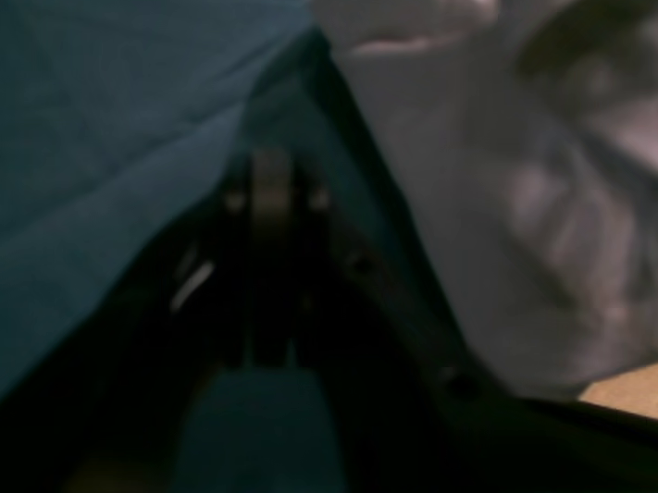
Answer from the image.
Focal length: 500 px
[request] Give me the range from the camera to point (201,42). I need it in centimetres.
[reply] About 20.9 cm
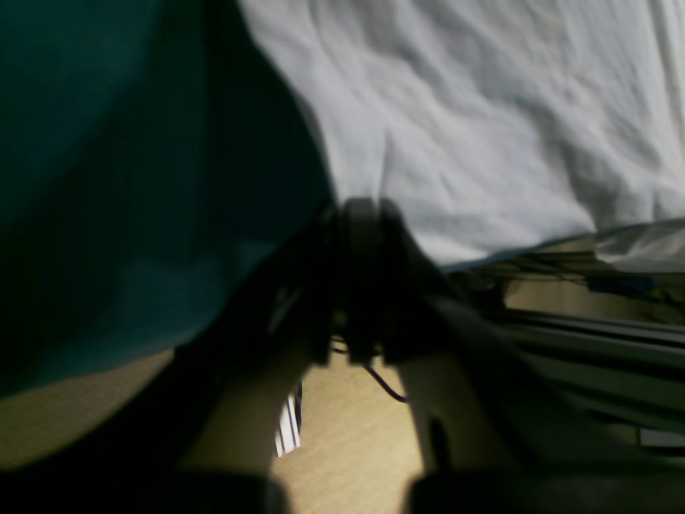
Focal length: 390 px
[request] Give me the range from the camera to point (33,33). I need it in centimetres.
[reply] About 10.0 cm
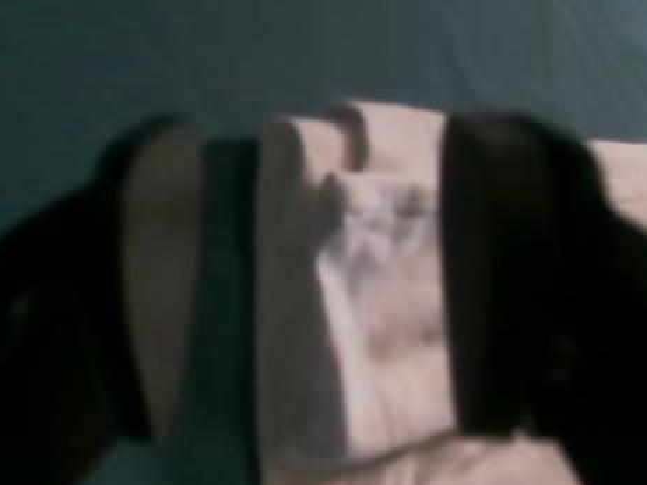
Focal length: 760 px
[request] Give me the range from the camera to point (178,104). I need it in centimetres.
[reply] About 19.8 cm
